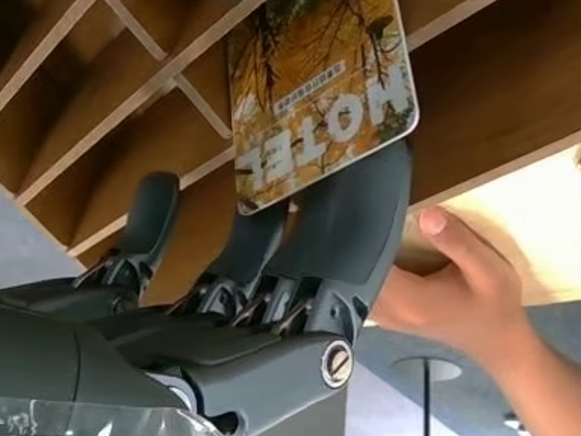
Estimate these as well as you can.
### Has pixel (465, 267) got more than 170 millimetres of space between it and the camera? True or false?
True.

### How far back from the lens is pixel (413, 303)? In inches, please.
Approx. 17.3 inches.

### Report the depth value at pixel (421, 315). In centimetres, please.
Approx. 44.2 centimetres.

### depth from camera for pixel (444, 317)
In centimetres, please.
Approx. 44.5 centimetres.

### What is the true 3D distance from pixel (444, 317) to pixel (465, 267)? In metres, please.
Approx. 0.042 metres.

